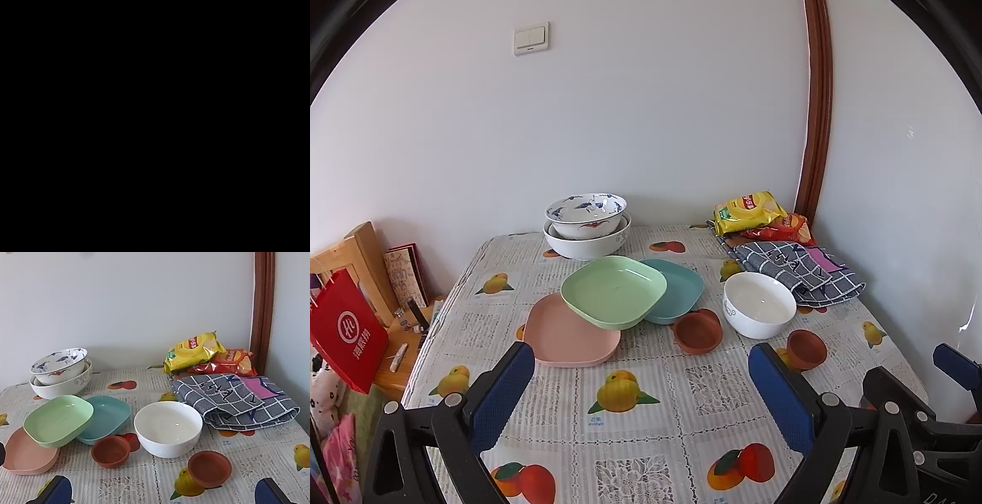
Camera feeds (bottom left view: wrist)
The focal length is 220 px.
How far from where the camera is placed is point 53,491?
0.083 metres

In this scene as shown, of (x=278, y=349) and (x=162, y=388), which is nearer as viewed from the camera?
(x=162, y=388)

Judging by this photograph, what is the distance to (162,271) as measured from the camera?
0.639 meters

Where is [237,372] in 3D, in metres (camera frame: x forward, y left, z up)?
(0.578, -0.231, 0.022)

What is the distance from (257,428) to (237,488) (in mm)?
163

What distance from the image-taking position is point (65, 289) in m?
0.616

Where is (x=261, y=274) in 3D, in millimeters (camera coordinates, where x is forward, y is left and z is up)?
(630, -358, 381)

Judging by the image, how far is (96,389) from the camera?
612 mm

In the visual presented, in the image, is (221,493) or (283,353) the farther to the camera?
(283,353)

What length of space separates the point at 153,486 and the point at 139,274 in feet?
1.971

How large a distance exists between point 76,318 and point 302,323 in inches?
27.61

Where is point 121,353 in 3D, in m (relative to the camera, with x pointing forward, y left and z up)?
(0.732, 0.112, 0.084)

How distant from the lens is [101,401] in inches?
20.49

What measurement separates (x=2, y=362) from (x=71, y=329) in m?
0.302

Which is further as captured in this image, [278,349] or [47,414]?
[278,349]

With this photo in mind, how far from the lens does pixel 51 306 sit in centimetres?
63.0

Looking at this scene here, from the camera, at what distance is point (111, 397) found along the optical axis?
51.2 centimetres

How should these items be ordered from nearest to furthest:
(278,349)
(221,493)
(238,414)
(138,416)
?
(221,493) < (138,416) < (238,414) < (278,349)

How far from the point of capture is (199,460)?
1.102 feet

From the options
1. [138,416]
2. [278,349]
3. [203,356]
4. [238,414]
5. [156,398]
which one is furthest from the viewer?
[278,349]

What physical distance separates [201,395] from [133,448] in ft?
0.591

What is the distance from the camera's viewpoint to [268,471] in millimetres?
324

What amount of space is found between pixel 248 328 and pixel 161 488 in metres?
0.670
